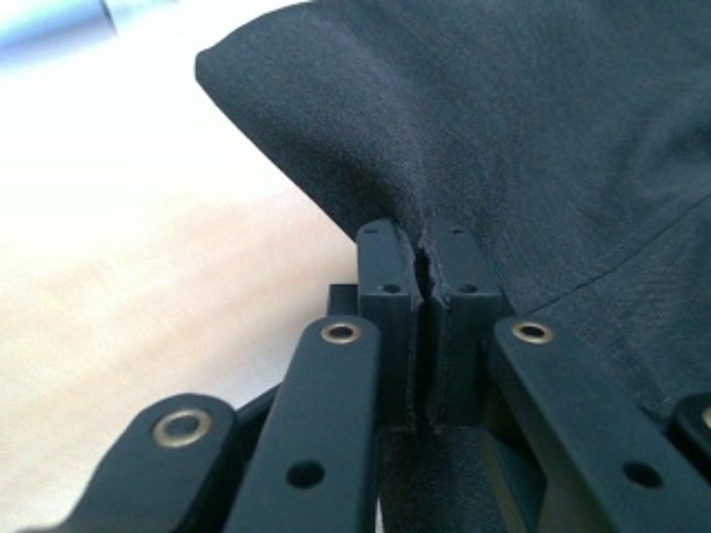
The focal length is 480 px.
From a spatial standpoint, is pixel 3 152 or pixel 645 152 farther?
pixel 3 152

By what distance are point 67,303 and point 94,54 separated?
0.21m

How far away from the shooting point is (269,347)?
21.6 centimetres

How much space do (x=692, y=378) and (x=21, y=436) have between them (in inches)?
11.11

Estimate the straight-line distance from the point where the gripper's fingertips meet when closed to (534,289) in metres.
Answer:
0.13

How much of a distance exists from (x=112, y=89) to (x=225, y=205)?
0.14m

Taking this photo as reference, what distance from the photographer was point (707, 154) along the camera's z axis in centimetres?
25.2

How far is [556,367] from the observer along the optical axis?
6.9cm

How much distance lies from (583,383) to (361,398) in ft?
0.10

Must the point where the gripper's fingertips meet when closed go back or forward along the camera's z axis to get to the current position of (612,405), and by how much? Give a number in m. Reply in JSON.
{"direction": "back", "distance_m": 0.047}

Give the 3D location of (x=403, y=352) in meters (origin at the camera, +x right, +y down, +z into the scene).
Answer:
(0.009, 0.016, 0.091)

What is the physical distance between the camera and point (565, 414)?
2.34 inches

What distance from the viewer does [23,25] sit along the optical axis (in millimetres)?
375

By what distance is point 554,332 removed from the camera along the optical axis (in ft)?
0.25

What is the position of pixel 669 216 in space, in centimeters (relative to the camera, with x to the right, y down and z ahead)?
(15.9, -2.5, 23.5)

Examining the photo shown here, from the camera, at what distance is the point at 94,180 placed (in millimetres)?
280

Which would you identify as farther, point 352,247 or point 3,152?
point 3,152

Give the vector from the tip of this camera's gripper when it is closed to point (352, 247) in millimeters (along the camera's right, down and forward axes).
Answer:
(-11, -5, 134)

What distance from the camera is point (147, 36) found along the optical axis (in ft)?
1.17

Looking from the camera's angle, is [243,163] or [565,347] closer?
[565,347]

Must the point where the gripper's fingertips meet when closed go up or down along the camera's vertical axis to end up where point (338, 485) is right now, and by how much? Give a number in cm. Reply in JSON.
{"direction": "down", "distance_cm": 2.8}

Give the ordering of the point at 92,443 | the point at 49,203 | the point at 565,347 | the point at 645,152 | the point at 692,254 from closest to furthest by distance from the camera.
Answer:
the point at 565,347, the point at 92,443, the point at 692,254, the point at 645,152, the point at 49,203

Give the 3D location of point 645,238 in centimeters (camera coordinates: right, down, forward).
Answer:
(14.3, -1.4, 23.0)

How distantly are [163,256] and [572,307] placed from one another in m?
0.20

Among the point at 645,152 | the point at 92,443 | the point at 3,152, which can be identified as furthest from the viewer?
the point at 3,152

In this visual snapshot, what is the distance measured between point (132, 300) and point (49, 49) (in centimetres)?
23.9

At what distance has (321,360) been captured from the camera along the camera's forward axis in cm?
7.2
